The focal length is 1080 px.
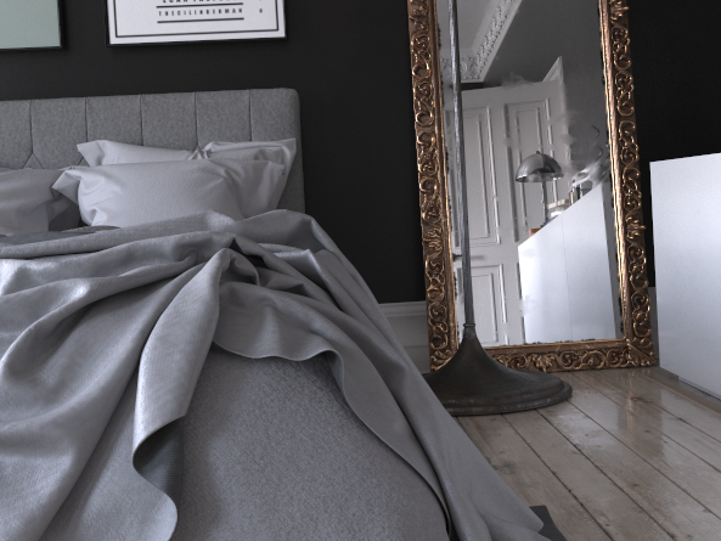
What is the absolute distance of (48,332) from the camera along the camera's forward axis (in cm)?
209

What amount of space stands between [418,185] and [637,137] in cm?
105

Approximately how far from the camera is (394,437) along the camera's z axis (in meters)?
2.08

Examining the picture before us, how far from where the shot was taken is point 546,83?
4.72 m

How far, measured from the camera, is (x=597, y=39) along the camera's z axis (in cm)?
474

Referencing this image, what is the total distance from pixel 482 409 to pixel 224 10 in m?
2.11

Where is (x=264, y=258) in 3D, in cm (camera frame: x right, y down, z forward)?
(-21, -3, 233)

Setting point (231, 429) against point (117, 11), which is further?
point (117, 11)

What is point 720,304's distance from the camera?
12.0 feet

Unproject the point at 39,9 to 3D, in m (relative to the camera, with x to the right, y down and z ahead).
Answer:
(-1.38, -1.13, 4.67)

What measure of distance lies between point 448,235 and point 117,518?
2.91 m

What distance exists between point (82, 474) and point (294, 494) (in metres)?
0.39

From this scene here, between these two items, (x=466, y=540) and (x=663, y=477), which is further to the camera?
(x=663, y=477)

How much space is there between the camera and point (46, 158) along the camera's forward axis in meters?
4.59

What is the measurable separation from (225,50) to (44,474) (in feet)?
10.2

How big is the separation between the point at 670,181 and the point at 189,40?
2.14 m

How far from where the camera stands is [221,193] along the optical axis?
413 centimetres

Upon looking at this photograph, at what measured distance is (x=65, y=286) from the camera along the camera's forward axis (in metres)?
2.14

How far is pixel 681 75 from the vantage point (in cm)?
485

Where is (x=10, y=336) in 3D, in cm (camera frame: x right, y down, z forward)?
(-68, 13, 214)

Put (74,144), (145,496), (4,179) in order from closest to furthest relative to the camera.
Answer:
1. (145,496)
2. (4,179)
3. (74,144)

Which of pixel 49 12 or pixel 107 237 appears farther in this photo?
pixel 49 12

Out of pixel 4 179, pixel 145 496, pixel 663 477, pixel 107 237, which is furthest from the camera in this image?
pixel 4 179
